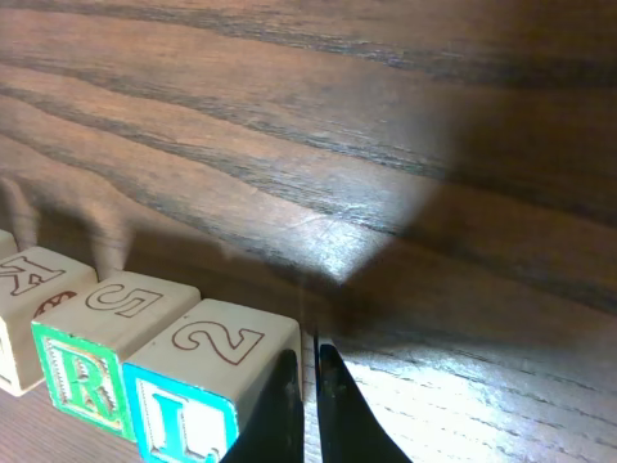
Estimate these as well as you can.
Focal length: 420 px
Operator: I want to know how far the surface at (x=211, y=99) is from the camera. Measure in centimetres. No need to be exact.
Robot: 9
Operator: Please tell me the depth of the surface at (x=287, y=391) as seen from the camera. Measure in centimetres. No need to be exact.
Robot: 8
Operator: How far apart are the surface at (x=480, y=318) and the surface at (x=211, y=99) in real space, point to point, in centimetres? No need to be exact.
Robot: 7
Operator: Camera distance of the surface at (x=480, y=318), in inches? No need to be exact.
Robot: 3
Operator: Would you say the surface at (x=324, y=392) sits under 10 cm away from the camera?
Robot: yes
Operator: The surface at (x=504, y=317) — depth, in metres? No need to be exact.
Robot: 0.08
